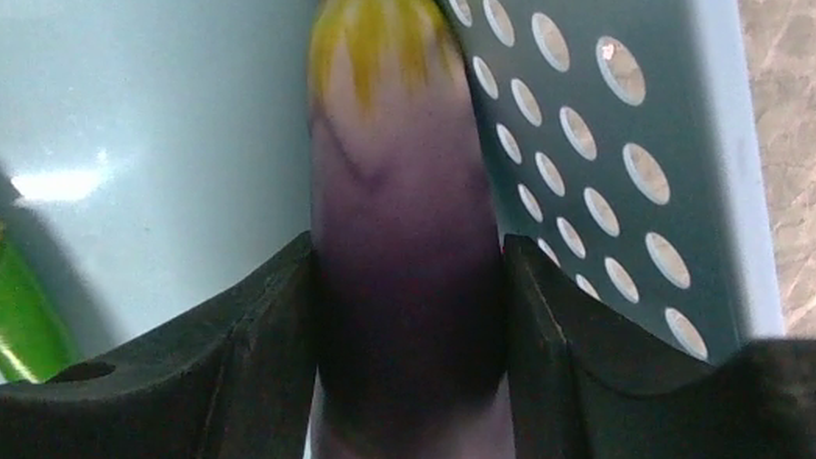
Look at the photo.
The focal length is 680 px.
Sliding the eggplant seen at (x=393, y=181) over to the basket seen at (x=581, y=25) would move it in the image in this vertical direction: up.
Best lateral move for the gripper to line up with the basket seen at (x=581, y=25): right.
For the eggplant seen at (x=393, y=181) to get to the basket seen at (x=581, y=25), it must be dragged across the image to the right.
